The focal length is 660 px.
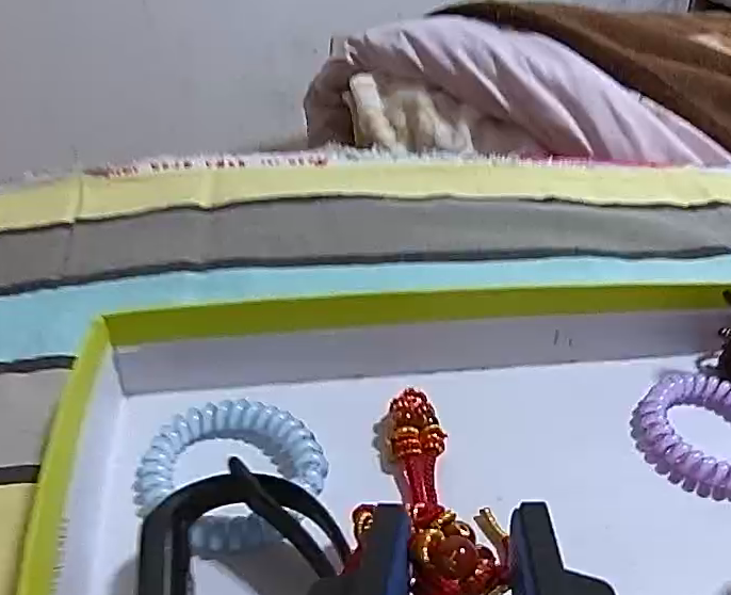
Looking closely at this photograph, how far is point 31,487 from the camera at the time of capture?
182 millimetres

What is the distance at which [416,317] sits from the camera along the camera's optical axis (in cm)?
21.5

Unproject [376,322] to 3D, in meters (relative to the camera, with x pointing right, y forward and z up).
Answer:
(0.004, 0.214, -0.008)

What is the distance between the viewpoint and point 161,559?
14.0cm

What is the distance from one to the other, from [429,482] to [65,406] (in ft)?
0.347

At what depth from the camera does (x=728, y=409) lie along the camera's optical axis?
20.7 centimetres

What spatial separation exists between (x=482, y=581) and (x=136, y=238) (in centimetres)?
23.8

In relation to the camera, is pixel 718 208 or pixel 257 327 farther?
pixel 718 208

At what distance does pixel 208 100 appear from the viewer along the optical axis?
1235 mm

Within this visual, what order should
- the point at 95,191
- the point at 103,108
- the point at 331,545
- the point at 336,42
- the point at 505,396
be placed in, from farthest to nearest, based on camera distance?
the point at 336,42, the point at 103,108, the point at 95,191, the point at 505,396, the point at 331,545

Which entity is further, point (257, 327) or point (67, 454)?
point (257, 327)

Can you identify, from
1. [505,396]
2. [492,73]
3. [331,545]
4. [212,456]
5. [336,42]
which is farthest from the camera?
[336,42]

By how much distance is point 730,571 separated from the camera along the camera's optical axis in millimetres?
158

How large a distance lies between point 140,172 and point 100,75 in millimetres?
885

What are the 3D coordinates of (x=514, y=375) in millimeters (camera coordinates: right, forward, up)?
(52, 224, -27)

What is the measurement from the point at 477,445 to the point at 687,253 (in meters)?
0.174

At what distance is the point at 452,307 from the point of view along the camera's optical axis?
0.706ft

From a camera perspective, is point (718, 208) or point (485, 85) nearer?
point (718, 208)

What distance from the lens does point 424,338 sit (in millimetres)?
218

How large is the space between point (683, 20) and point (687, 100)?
35.3cm

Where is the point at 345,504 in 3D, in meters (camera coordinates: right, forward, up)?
(-0.006, 0.181, -0.059)

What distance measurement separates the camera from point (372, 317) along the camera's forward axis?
213 mm

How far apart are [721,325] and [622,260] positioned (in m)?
0.069
